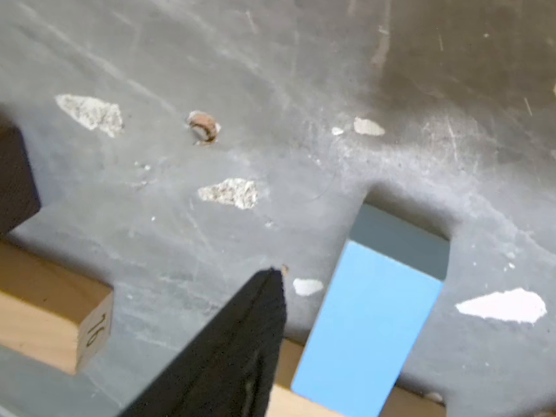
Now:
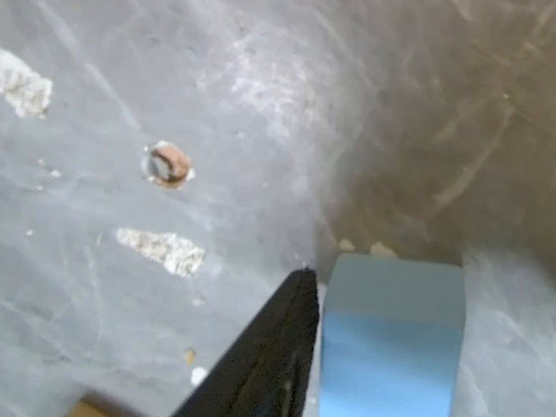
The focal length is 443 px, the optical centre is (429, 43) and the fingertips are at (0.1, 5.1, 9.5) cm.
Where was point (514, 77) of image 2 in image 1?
out of view
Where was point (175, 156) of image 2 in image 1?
[204, 120]
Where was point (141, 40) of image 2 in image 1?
[147, 47]
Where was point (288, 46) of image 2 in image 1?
[225, 0]
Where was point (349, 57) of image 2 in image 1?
out of view
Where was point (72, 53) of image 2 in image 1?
[118, 78]
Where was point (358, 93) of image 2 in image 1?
[281, 9]
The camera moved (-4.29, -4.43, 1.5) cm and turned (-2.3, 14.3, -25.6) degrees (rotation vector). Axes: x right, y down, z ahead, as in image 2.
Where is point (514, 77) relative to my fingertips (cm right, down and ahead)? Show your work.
Match in image 1: out of view, so can't triangulate
Depth ≈ 8.7 cm
Right of the camera = (x − centre x) × depth / focal length = (514 − 429) × 8.7 / 443 = 1.7 cm
Down from the camera = (y − centre y) × depth / focal length = (77 − 43) × 8.7 / 443 = 0.7 cm
From the fingertips = (right, down, depth) − fingertips = (1.7, 0.7, 8.7) − (0.1, 5.1, 9.5) = (1.6, -4.4, -0.8) cm
Between the fingers? no
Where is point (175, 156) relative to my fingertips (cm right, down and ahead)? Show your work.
Match in image 1: (204, 120)
Lens distortion: small
Corrected for the turn = (204, 120) rotated by (2.3, -14.3, 25.6) degrees = (35, -37)
Shift in y = -37 − 156 = -193 px
Pixels from centre = -37 − 43 = -80 px
Depth = (focal length × move down − pixels from centre × move ahead) / shift = (443 × (-4.43) − (-80) × 1.5) / (-193) = (-1962.49 − (-120)) / (-193) = -1842.49 / (-193) = 9.5 cm
Right of the camera = (x − centre x) × depth / focal length = (175 − 429) × 9.5 / 443 = -5.4 cm
Down from the camera = (y − centre y) × depth / focal length = (156 − 43) × 9.5 / 443 = 2.4 cm
From the fingertips = (right, down, depth) − fingertips = (-5.4, 2.4, 9.5) − (0.1, 5.1, 9.5) = (-5.5, -2.7, 0.0) cm
Between the fingers? no
